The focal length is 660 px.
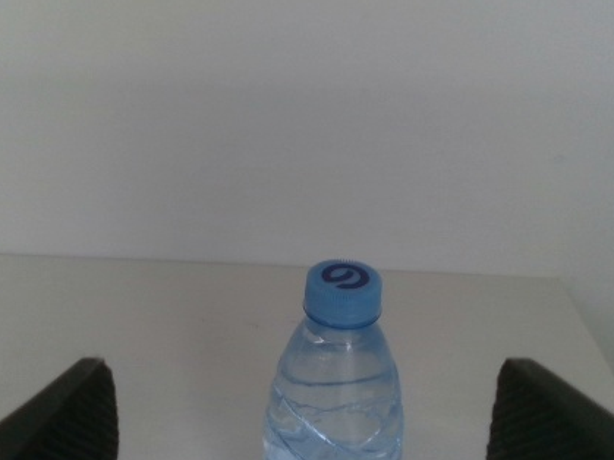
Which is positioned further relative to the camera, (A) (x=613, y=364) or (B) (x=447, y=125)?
(A) (x=613, y=364)

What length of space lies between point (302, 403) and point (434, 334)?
0.261 meters

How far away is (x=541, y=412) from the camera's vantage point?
0.101m

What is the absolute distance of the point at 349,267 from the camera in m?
0.269

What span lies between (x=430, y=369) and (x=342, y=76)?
0.230 meters

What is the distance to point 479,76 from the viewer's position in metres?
0.516

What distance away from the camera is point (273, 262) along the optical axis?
59.7 cm

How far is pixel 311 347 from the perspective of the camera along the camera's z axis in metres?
0.265

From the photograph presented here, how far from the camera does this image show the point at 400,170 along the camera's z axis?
553mm

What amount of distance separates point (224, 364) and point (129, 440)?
0.089 m

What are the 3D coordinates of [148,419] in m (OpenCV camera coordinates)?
(-0.100, 0.120, 0.417)

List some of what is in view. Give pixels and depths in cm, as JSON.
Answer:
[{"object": "bottle", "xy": [339, 388], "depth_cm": 26.5}]

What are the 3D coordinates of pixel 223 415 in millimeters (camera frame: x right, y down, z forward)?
(-54, 119, 425)

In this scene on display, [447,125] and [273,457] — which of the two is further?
[447,125]

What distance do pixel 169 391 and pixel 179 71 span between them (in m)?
0.246

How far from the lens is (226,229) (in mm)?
583

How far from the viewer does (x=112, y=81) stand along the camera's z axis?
1.714ft

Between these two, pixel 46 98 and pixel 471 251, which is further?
pixel 471 251
